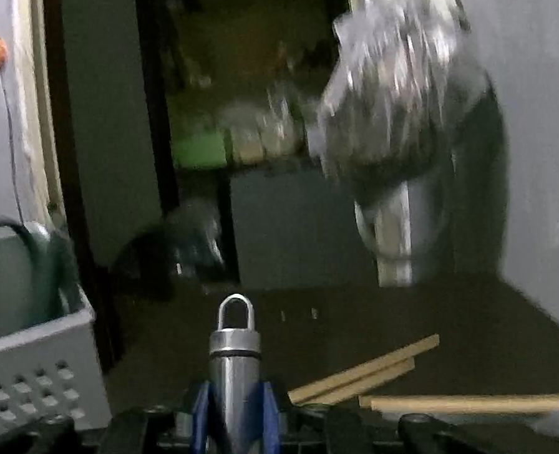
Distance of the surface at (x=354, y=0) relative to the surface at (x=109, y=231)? Looks like 158 centimetres.
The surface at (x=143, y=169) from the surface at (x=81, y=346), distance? Estimated: 198 centimetres.
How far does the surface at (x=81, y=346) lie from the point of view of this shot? 17 centimetres.
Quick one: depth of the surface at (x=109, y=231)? 202 centimetres or so.
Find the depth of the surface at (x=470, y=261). Around 75 centimetres.
